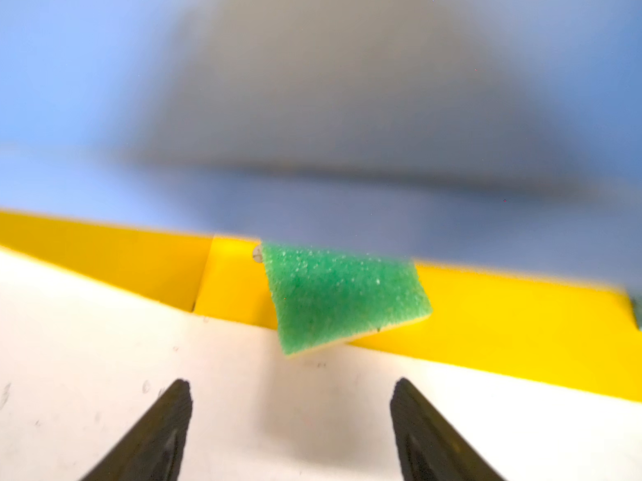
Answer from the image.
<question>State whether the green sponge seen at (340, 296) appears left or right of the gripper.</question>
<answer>Right.</answer>
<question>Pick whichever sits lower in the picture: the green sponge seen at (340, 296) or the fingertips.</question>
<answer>The fingertips.</answer>
